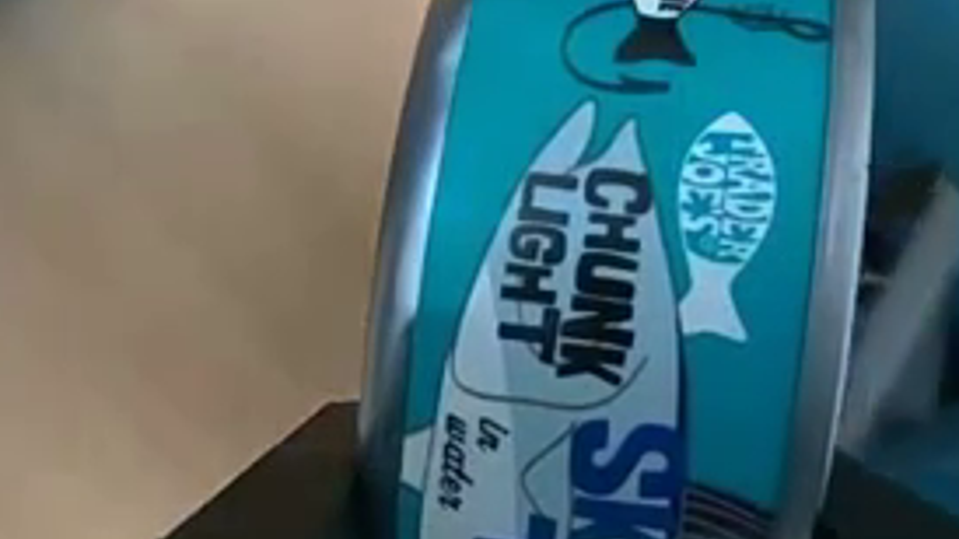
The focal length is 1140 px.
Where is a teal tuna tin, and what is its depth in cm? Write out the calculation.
Position in the image: (610, 334)
Edges: (380, 281), (845, 337)
Apparent size = √((845 − 380)² + (337 − 281)²) = 468 px
Physical size ≈ 3.4 cm
Depth = focal length × physical size ÷ apparent size = 1140 × 3.4 ÷ 468 = 8.3 cm
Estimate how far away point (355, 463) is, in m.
0.092
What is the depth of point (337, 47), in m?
0.157
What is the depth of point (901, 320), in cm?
17.9
